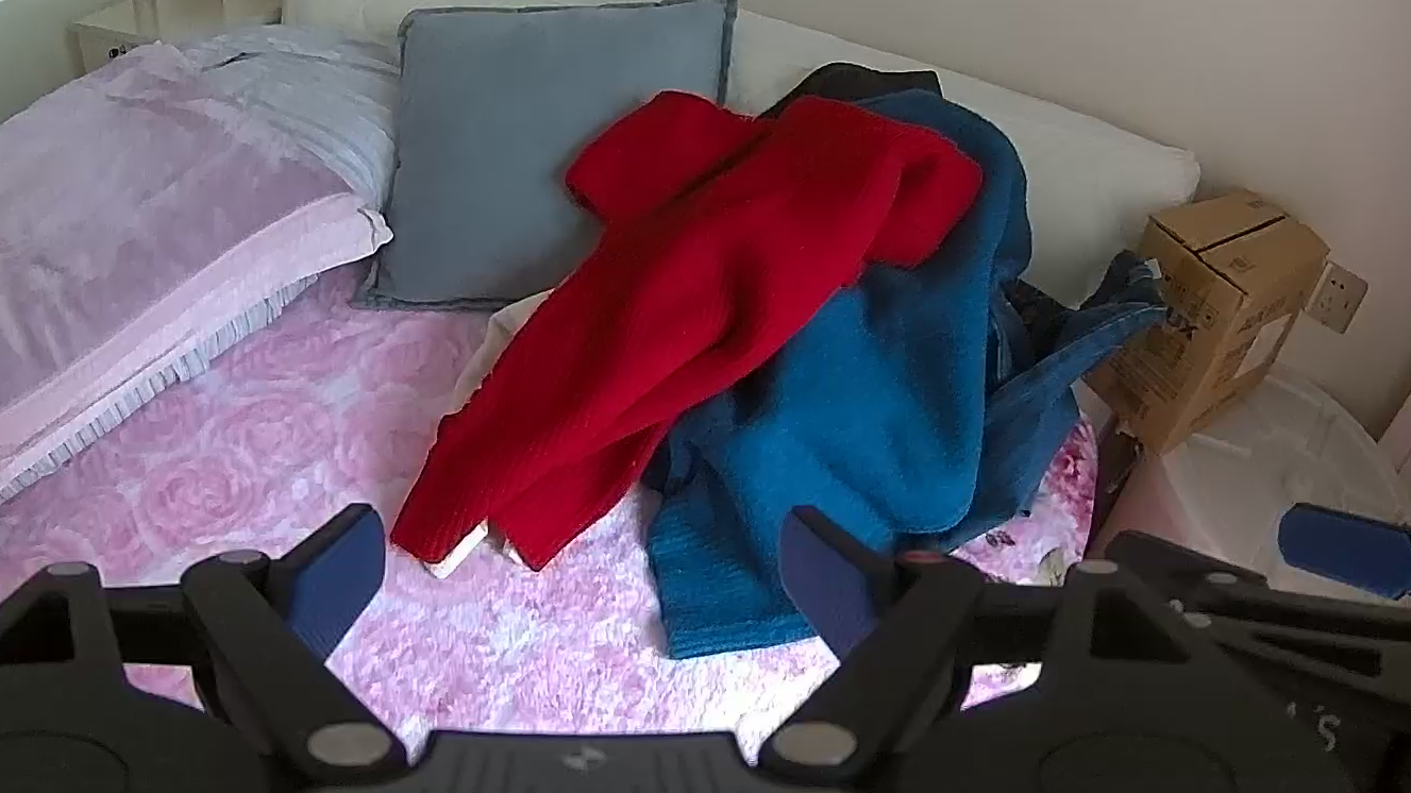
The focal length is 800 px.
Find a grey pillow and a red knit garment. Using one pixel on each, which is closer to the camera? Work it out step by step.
Grey pillow: pixel (501, 99), depth: about 90.8 cm
Red knit garment: pixel (737, 223), depth: about 67.8 cm
Comparison: 67.8 < 90.8
Closer: red knit garment
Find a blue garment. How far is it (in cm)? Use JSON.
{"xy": [920, 406], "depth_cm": 62.1}
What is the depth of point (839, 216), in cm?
63.7
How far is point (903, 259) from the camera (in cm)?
64.3
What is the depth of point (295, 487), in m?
0.736
